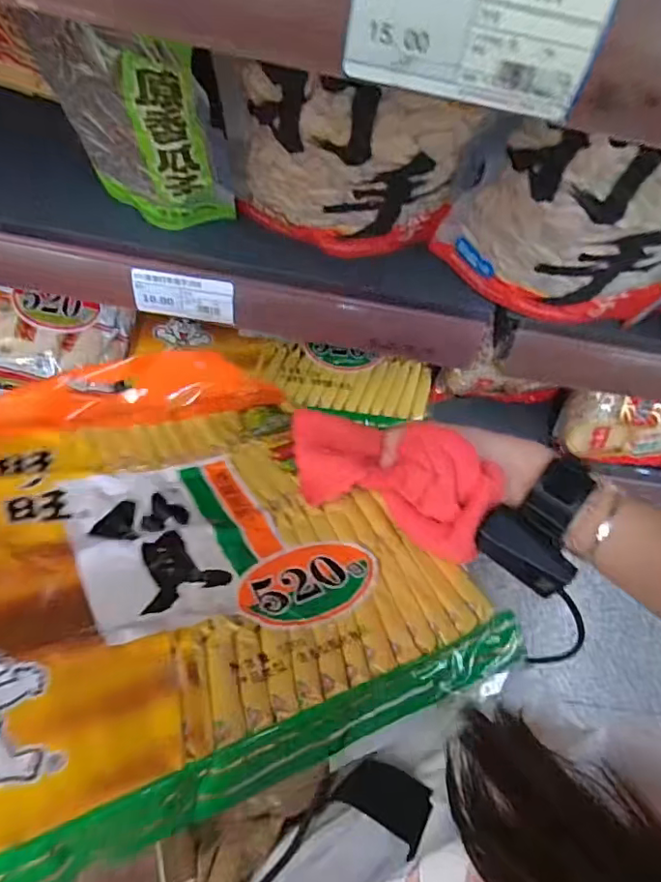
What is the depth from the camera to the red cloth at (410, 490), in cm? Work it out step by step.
Edge pixels: (293, 415), (500, 503)
Real size parallel to the image plane ≈ 17.6 cm
Size in the image = √((500 - 293)² + (503 - 415)²) = 225 px
Focal length ≈ 550 px
Distance = focal length · real size / size in the image = 550 · 17.6 / 225 = 43.0 cm
